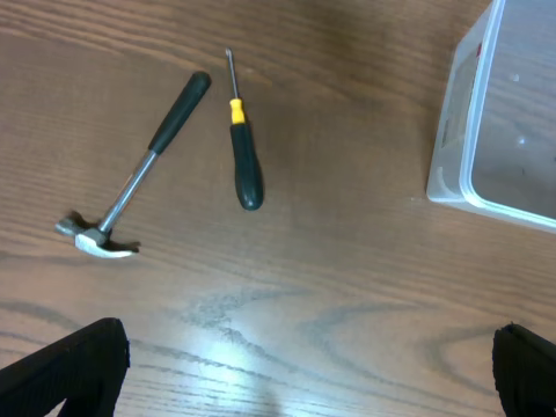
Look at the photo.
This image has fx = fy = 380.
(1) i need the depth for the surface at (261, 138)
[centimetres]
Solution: 34.8 cm from the camera.
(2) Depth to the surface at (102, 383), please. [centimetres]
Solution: Maybe 9.0 cm.
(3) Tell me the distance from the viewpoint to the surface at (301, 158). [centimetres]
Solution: Roughly 34.7 cm.
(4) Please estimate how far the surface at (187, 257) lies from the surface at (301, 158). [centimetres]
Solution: About 13.6 cm.
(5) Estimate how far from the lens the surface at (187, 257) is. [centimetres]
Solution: That's 34.1 cm.
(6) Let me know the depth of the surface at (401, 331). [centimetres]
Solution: 33.8 cm, roughly.
